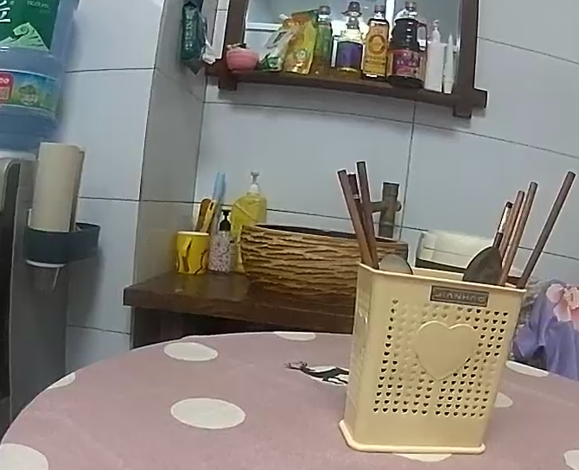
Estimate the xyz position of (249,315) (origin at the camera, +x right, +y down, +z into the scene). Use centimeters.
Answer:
(-7.9, 15.9, 103.7)

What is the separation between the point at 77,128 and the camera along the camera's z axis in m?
1.128

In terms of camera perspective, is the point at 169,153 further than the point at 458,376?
Yes

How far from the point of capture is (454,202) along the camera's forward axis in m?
1.449

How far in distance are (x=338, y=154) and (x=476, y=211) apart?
0.419 m

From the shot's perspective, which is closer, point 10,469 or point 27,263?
point 10,469

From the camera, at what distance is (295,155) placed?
4.873ft

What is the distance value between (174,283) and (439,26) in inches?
41.13

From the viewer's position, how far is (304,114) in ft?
4.854

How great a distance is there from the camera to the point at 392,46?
135.2 centimetres

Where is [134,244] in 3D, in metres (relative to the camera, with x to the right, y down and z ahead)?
(-0.337, 0.013, 1.128)

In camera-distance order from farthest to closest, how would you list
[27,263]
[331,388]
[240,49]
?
1. [240,49]
2. [27,263]
3. [331,388]

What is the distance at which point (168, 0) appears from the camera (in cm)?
112.0

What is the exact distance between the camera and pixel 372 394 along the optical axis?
42.0 centimetres

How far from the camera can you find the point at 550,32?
1.393m

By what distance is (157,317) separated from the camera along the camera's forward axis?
1.129 m

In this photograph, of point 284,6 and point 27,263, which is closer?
point 27,263

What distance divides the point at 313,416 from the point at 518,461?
0.202 m

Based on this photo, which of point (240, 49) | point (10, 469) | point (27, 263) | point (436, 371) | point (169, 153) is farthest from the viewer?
point (240, 49)

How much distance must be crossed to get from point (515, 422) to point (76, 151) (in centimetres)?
83.8

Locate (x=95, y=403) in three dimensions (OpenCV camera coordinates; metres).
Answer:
(-0.183, 0.153, 0.454)

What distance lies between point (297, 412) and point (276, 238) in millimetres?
613

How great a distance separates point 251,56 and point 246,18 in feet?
0.651
